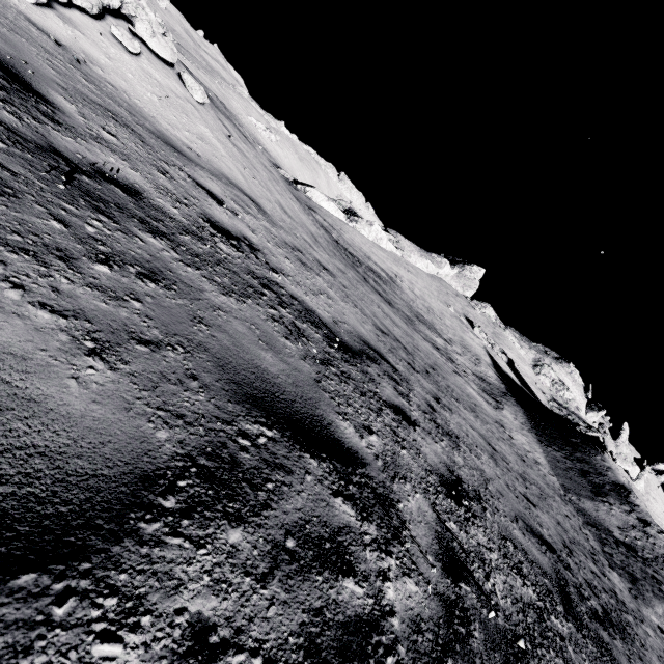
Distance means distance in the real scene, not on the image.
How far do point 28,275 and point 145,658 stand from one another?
148 centimetres

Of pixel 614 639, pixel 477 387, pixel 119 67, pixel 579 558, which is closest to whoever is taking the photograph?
pixel 614 639

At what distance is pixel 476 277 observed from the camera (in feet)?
171

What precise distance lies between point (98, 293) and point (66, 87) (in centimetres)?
356

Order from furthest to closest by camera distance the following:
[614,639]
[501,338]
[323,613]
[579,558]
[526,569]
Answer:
[501,338] → [579,558] → [614,639] → [526,569] → [323,613]

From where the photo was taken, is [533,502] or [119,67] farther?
[533,502]

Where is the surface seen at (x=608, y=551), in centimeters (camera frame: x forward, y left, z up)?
(1177, -980, -778)

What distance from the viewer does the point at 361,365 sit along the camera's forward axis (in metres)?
4.52

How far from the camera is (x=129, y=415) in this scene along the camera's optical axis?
4.19 ft

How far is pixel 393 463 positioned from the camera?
291 centimetres

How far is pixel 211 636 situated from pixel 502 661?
80.3 inches

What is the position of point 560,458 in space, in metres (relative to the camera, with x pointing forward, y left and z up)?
(18.72, -12.90, -7.11)

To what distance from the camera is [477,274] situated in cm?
5294

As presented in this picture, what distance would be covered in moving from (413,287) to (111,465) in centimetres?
3080

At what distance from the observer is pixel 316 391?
2.76m

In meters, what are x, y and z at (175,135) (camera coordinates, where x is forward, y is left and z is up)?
(5.96, 2.80, 3.53)

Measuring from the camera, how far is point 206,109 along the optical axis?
8.49 meters

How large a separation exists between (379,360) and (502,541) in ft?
9.56

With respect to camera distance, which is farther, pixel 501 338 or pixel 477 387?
pixel 501 338

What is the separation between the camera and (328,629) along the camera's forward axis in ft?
4.10

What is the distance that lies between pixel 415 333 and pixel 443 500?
13.4 meters

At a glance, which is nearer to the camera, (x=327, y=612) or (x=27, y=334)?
(x=27, y=334)

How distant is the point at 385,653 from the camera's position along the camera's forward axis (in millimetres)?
1369
